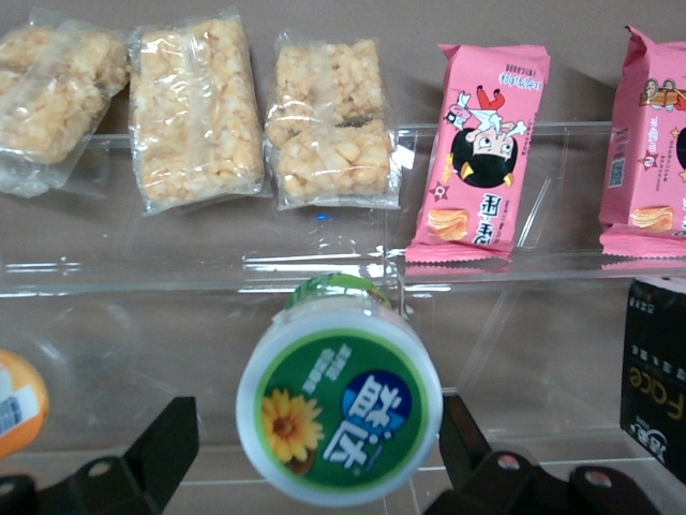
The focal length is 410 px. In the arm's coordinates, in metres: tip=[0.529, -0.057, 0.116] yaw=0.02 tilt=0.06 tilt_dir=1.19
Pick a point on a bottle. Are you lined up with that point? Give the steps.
Bottle: pixel (316, 435)
Going straight down, the gripper lands at: (321, 400)
Offset right in the image ≈ 0.000 m
Offset up in the image ≈ 0.011 m, after correcting for the viewing angle (in raw pixels, the point is below the landing spot)
Image right, in the arm's axes = (cos(yaw), sin(yaw)) = (cos(0.02), sin(0.02)) = (1.000, 0.020)
Image up, in the arm's axes = (-sin(yaw), cos(yaw)) = (-0.020, 1.000)
Move = offset right × image right + offset up × image up = 0.000 × (1.000, 0.020) + 0.011 × (-0.020, 1.000) = (0.000, 0.011) m
New position = tip + move = (0.529, -0.057) + (0.000, 0.011) = (0.529, -0.046) m
Distance to move = √(0.000² + 0.011²) = 0.011 m
Lined up (within 0.02 m)? 0.011 < 0.02, so yes
